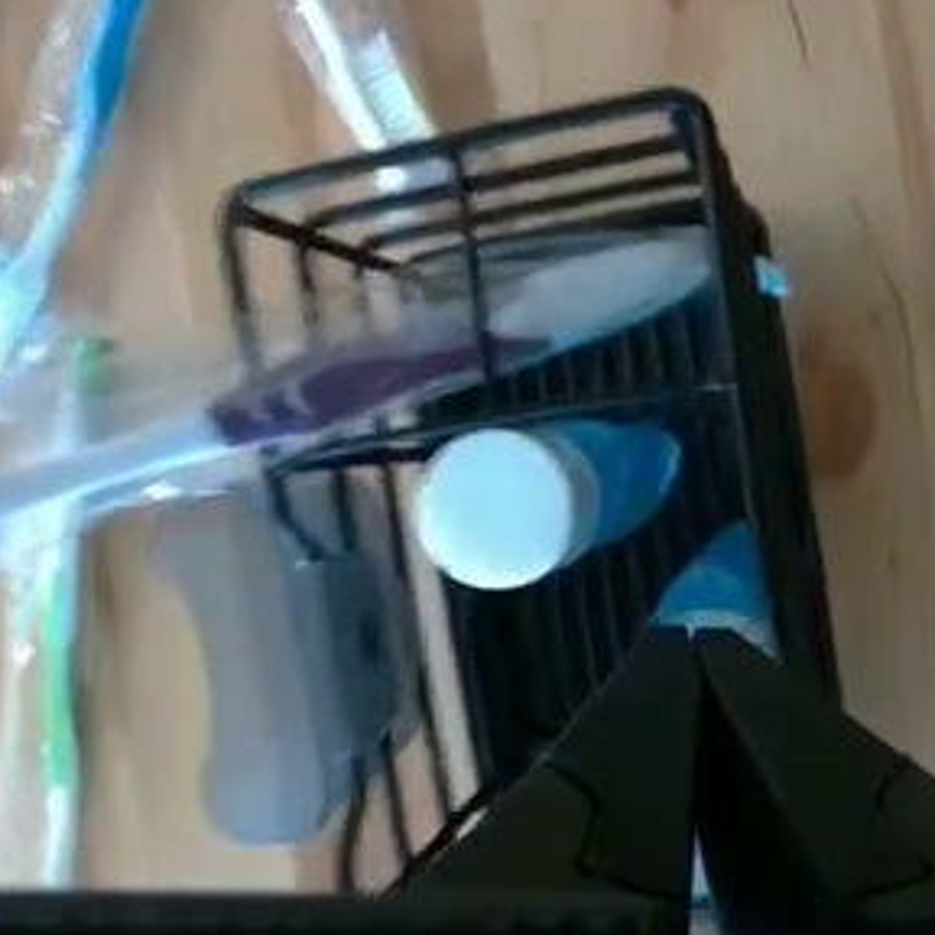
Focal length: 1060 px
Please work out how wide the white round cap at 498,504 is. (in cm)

2.3

